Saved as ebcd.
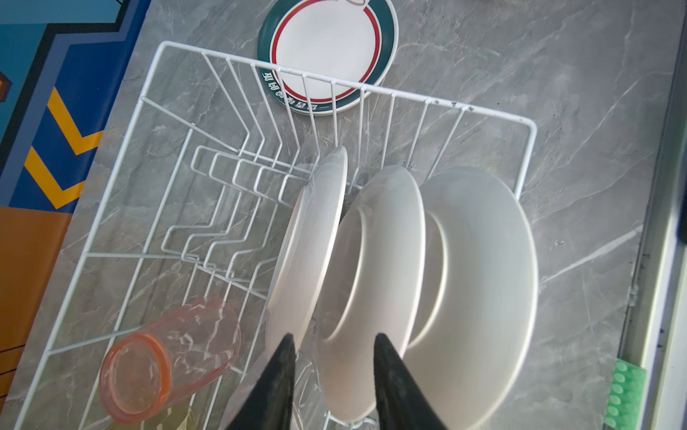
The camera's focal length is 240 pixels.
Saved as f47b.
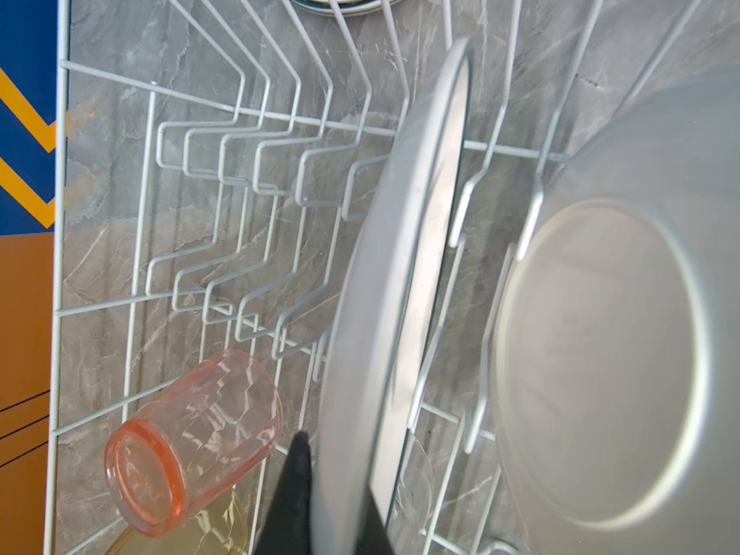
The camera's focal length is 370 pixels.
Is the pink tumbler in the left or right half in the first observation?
left
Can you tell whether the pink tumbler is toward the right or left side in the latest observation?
left
